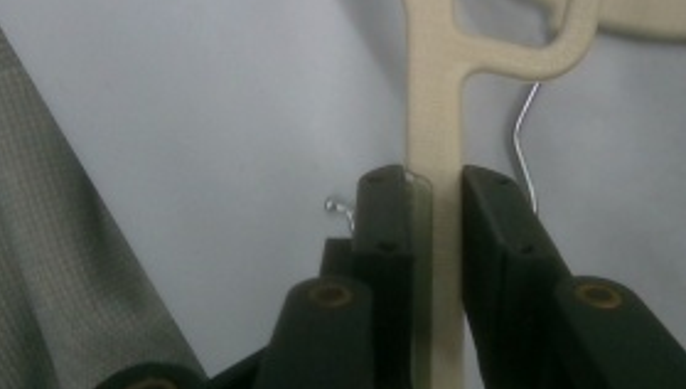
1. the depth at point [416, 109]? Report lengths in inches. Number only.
3.7
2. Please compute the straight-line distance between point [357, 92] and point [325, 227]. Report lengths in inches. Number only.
1.4
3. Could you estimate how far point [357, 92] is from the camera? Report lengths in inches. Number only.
5.5
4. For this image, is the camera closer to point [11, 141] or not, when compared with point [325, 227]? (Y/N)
N.
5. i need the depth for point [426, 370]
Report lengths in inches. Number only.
3.4
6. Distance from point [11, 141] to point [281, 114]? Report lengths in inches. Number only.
4.6
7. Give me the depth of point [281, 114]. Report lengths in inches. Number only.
5.6
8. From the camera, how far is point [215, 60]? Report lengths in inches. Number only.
5.7
